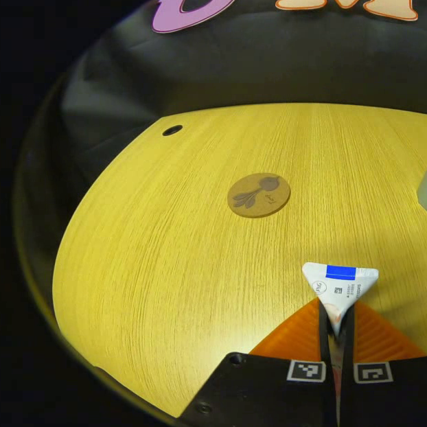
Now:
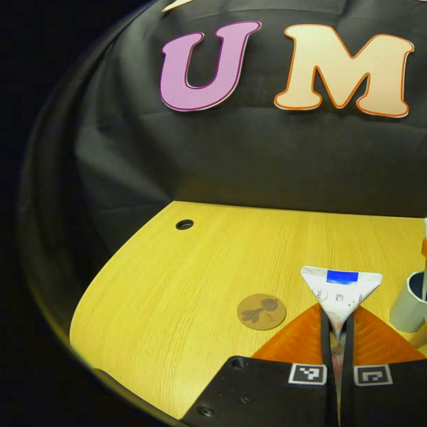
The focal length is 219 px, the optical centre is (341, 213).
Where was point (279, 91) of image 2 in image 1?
out of view
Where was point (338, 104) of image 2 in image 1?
[344, 5]
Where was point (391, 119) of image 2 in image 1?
[400, 21]
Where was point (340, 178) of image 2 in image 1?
[345, 72]
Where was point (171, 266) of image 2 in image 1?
[154, 168]
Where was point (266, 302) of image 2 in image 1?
[265, 181]
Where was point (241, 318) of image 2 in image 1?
[233, 204]
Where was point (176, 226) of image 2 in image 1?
[163, 134]
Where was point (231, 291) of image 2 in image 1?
[221, 176]
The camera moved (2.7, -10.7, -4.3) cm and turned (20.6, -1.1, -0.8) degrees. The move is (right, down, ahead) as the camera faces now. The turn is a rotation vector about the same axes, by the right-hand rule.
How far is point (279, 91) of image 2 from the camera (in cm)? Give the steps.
Same point in image 1: out of view, so can't triangulate
Depth by eye ≈ 44.3 cm
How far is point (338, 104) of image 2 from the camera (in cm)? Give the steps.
Same point in image 1: (344, 5)
Lens distortion: too large to triangulate
Depth by eye ≈ 48.8 cm
